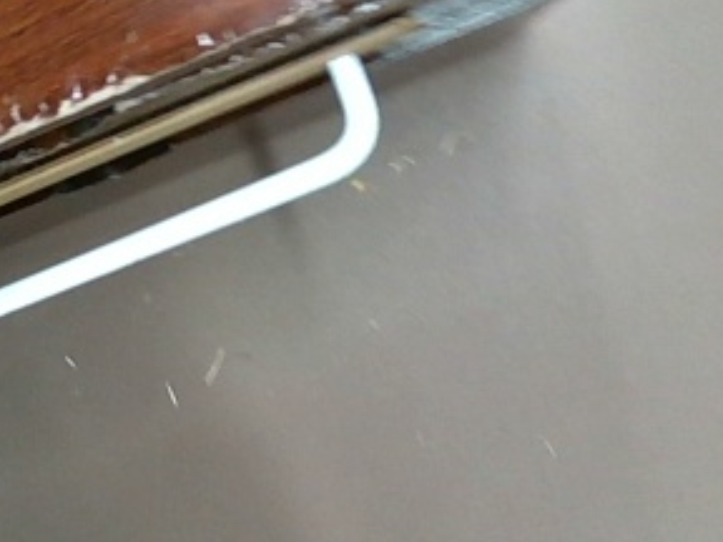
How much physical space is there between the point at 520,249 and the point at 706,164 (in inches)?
3.45

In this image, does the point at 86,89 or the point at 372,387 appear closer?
the point at 86,89

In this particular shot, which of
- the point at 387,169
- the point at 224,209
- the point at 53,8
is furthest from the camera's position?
the point at 387,169

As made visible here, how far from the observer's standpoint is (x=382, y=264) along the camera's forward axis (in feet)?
1.41

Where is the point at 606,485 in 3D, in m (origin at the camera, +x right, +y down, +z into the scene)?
(0.107, 0.094, 0.440)

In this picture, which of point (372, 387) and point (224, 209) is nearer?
point (224, 209)

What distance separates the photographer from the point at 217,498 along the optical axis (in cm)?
43.4

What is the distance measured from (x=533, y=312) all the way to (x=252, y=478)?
144 millimetres

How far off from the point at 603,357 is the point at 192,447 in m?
0.19

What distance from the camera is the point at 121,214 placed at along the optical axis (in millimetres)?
422

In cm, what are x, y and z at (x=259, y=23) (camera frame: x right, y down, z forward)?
(-2.3, -5.5, 21.4)

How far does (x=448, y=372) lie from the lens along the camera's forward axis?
1.423ft

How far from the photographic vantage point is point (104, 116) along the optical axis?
22.4cm

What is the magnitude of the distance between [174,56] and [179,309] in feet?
0.74

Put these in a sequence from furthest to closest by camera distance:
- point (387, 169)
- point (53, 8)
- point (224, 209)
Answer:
point (387, 169) → point (224, 209) → point (53, 8)

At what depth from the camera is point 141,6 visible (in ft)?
0.70

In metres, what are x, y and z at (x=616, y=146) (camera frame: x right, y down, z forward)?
(0.109, -0.054, 0.430)

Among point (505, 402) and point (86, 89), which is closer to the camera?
point (86, 89)

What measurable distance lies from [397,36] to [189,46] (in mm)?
92

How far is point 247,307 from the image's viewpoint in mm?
428

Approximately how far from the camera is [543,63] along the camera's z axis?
0.43m

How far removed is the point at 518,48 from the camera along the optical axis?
0.42 metres

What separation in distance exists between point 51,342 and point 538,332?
8.48 inches
